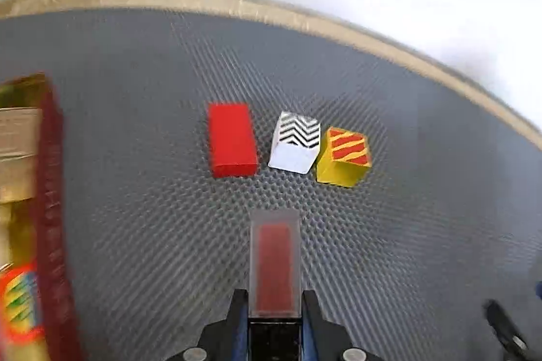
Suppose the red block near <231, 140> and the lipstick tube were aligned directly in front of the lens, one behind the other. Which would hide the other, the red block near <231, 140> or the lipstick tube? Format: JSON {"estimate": "the lipstick tube"}
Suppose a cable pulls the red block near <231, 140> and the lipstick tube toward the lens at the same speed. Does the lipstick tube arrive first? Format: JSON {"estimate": "yes"}
